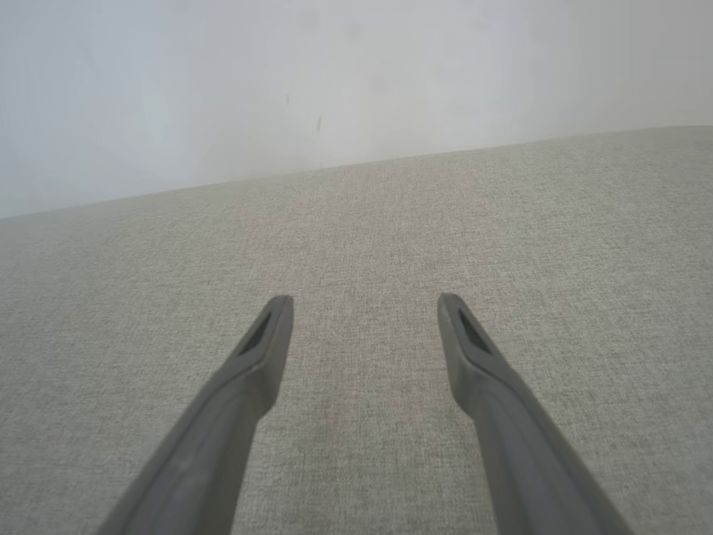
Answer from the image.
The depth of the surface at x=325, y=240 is 0.225 m.
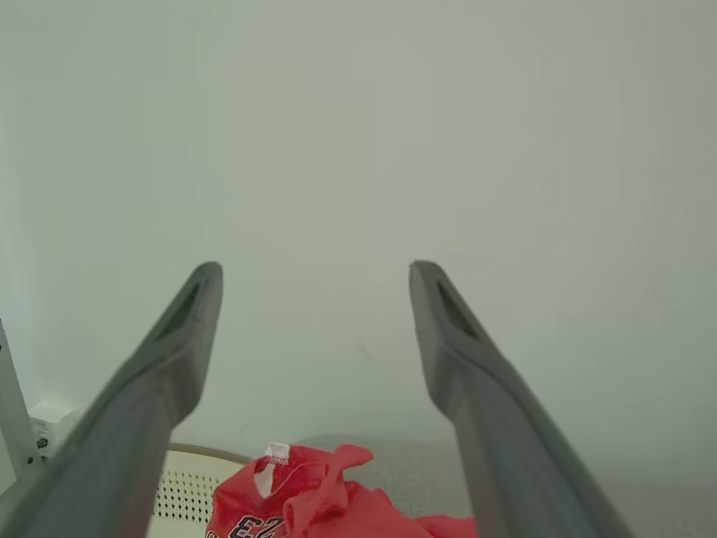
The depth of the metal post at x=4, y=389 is 0.678 m.
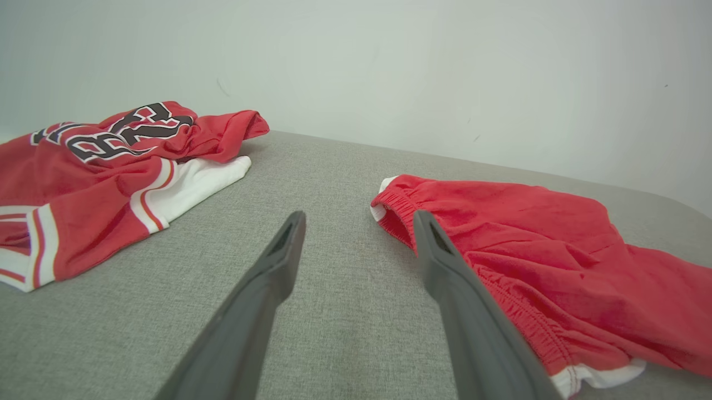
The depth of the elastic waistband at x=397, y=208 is 0.203 m.
